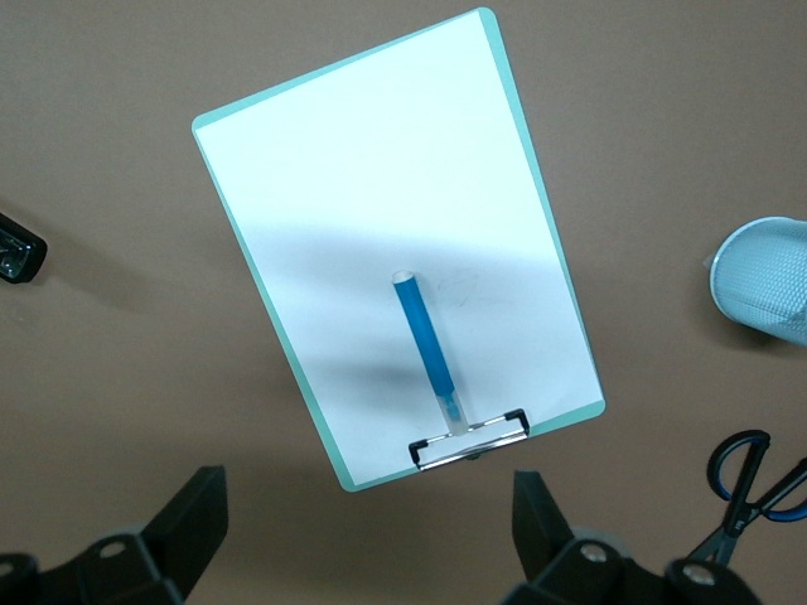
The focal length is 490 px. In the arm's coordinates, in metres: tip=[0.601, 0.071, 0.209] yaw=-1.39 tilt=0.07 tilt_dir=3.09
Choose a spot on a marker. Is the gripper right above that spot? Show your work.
Marker: pixel (425, 345)
Spot straight below the gripper: (393, 332)
Gap right in the picture: about 0.024 m
Gap up in the picture: about -0.008 m
Picture right, in the arm's axes = (cos(yaw), sin(yaw)) = (cos(-1.39), sin(-1.39)) = (0.180, -0.984)
Picture up, in the arm's axes = (-sin(yaw), cos(yaw)) = (0.984, 0.180)
Move = gap right * picture right + gap up * picture up = 0.024 * (0.180, -0.984) + (-0.008) * (0.984, 0.180) = (-0.004, -0.025) m
Target = tip + move = (0.601, 0.071) + (-0.004, -0.025) = (0.597, 0.046) m
Length of the move = sqrt((-0.004)^2 + (-0.025)^2) = 0.025 m
Lined up (within 0.02 m)? 0.025 >= 0.02, so no
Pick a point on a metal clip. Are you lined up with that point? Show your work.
Metal clip: pixel (470, 436)
Spot straight below the gripper: (393, 332)
Gap right in the picture: about 0.059 m
Gap up in the picture: about -0.085 m
Picture right, in the arm's axes = (cos(yaw), sin(yaw)) = (cos(-1.39), sin(-1.39)) = (0.180, -0.984)
Picture up, in the arm's axes = (-sin(yaw), cos(yaw)) = (0.984, 0.180)
Move = gap right * picture right + gap up * picture up = 0.059 * (0.180, -0.984) + (-0.085) * (0.984, 0.180) = (-0.073, -0.073) m
Target = tip + move = (0.601, 0.071) + (-0.073, -0.073) = (0.528, -0.002) m
Length of the move = sqrt((-0.073)^2 + (-0.073)^2) = 0.103 m
Lined up (within 0.02 m)? 0.103 >= 0.02, so no
